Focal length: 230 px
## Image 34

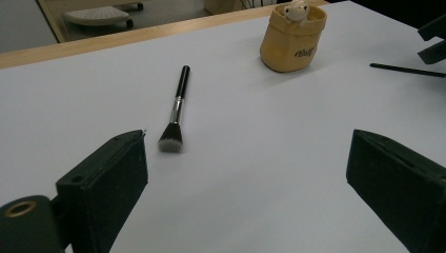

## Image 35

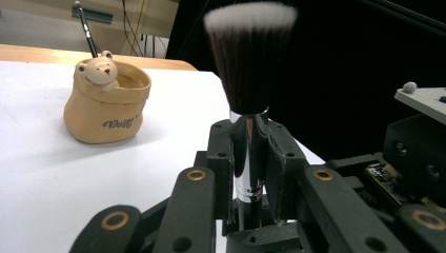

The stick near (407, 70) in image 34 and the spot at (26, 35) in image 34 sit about 149.1 cm from each other.
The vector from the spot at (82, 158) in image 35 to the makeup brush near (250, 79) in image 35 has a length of 23.3 cm.
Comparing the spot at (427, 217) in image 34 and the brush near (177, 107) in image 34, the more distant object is the brush near (177, 107) in image 34.
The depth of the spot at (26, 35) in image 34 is 109.9 cm.
